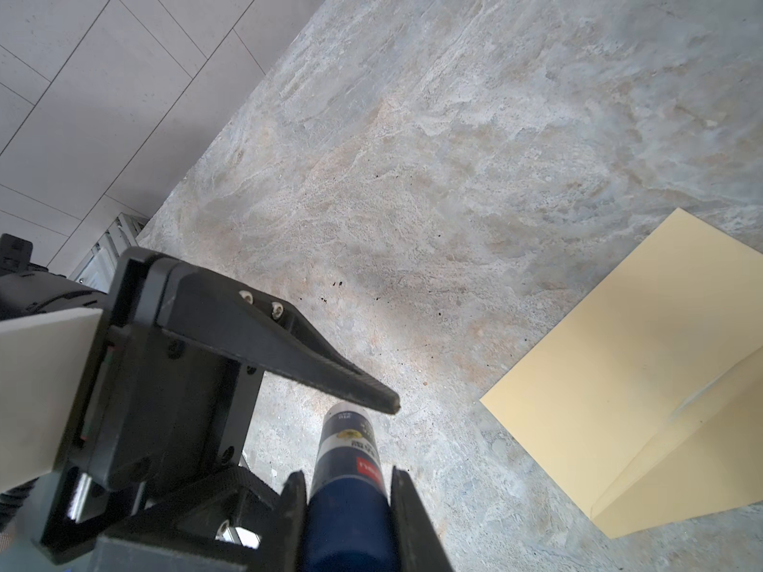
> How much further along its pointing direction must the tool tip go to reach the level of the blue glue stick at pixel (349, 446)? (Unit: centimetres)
1.3
